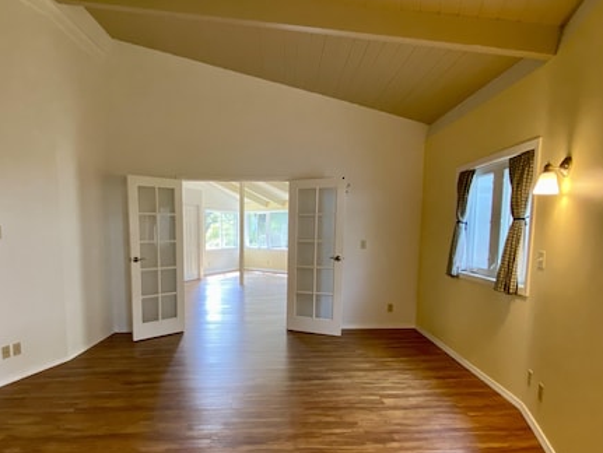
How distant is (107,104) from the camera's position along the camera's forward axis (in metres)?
4.73

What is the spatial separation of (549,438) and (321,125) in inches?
157

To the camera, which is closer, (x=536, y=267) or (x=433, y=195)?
(x=536, y=267)

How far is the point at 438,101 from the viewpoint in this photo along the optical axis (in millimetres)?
4633

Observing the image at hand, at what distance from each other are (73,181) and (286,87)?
9.18 feet

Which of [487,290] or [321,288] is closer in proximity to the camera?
[487,290]

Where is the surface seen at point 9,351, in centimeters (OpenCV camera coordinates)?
(-252, 107, 307)

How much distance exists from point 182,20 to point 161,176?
5.83 ft

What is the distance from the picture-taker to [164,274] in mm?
4892

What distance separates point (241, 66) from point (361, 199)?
7.15 feet

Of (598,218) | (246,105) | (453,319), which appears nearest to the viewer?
(598,218)

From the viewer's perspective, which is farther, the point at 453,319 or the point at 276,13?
the point at 453,319

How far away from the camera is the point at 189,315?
5858 millimetres

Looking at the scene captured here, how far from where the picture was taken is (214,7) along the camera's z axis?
3208mm

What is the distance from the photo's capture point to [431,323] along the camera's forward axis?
501cm

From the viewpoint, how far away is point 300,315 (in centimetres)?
523

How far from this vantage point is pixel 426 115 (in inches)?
202

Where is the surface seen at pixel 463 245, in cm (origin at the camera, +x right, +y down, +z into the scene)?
(162, 22, 443)

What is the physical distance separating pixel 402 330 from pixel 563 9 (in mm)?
3651

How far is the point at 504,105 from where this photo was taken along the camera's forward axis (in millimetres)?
3724

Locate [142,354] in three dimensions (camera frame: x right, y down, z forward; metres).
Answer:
(-1.70, 1.36, 3.99)

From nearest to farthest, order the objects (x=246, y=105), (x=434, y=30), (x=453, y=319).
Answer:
(x=434, y=30), (x=453, y=319), (x=246, y=105)

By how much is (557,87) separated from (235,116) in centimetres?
335
